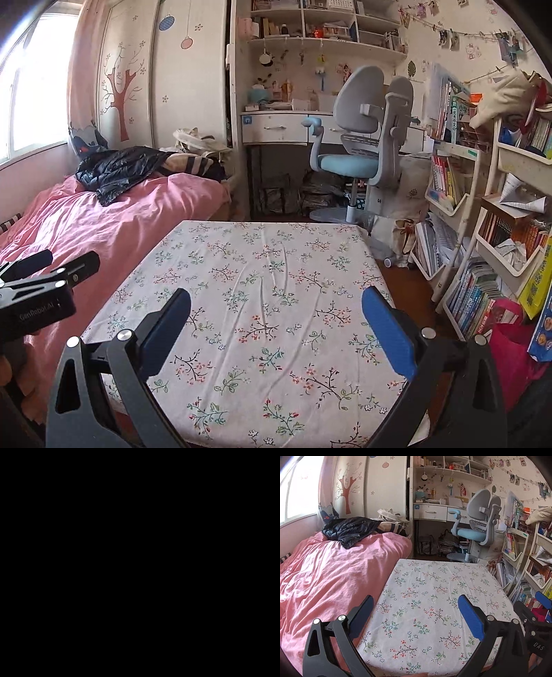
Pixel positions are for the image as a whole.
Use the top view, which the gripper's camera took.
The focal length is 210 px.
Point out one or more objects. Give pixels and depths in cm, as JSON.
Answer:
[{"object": "flowery white tablecloth", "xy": [262, 276], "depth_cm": 37.9}]

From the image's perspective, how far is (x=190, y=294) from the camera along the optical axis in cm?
33.3

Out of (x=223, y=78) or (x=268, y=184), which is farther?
(x=268, y=184)

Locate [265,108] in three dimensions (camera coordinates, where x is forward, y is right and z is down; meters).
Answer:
(1.195, -0.062, -0.792)

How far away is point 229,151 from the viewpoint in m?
1.170

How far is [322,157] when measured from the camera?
2.985 ft

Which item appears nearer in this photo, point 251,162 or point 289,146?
point 251,162

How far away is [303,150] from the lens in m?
1.683

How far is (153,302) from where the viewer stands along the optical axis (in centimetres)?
30.4

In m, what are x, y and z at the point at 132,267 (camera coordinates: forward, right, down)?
(0.385, -0.314, 0.077)

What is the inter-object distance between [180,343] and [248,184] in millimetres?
1322

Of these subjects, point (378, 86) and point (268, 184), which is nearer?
point (378, 86)

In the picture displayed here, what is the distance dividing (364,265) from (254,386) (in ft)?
0.978

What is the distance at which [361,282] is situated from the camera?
34.9cm

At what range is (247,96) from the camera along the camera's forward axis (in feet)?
4.072

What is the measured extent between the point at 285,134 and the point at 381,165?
0.697m

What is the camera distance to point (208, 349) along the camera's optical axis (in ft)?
0.779

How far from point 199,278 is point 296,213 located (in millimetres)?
1312
